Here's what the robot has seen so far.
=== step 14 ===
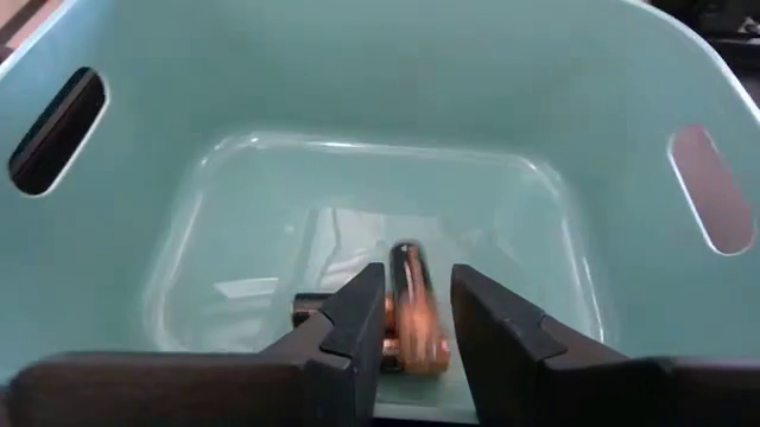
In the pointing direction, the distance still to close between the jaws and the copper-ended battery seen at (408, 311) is 0.009 m.
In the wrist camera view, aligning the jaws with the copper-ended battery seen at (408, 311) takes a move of 0.002 m left and 0.015 m down.
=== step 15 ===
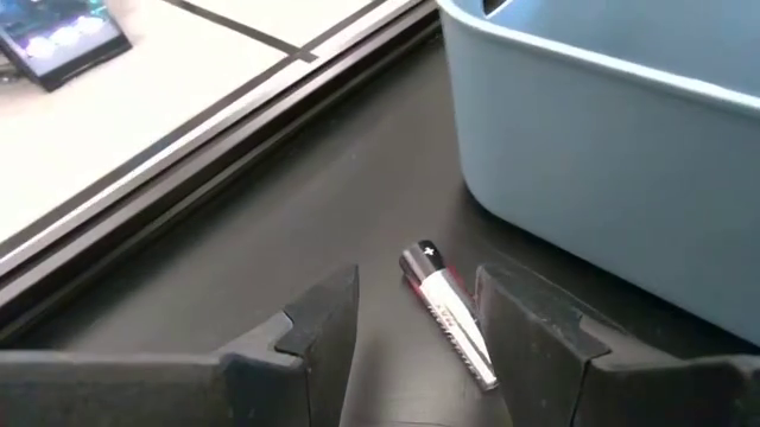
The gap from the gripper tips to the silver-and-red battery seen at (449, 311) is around 0.022 m.
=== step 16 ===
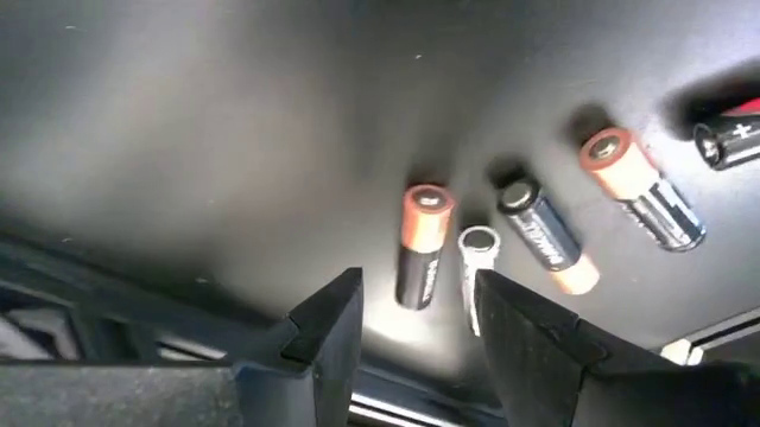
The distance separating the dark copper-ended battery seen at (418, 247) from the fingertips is 0.020 m.
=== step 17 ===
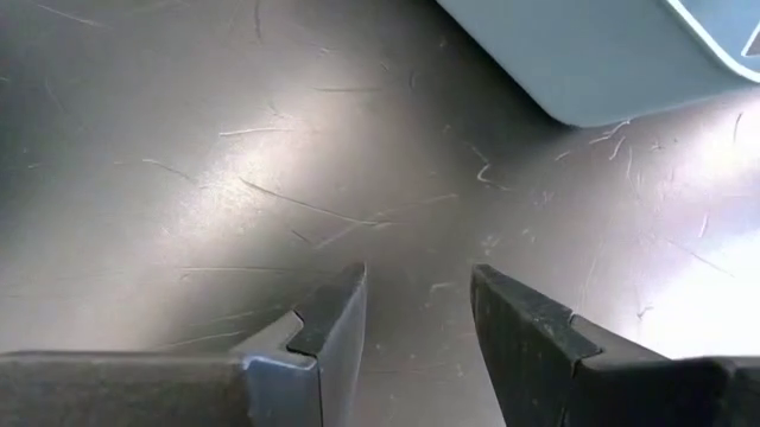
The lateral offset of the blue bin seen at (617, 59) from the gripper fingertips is 0.069 m right.
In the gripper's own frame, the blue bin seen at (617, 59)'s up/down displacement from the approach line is 0.061 m up.
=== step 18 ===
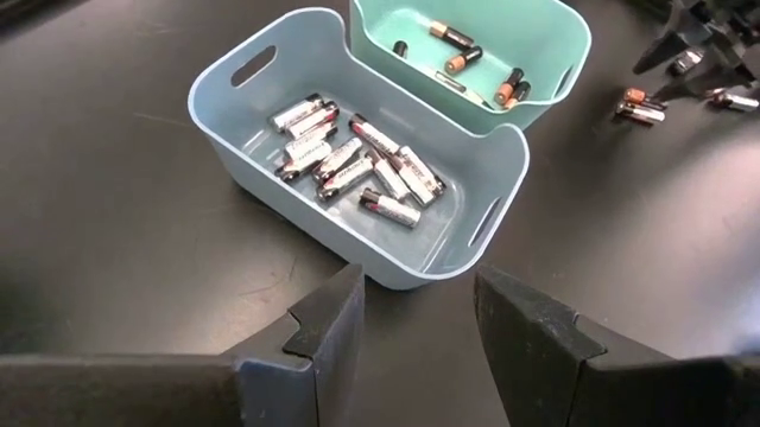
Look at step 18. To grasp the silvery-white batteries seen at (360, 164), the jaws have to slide left.
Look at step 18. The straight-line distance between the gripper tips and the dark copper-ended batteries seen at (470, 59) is 0.354 m.
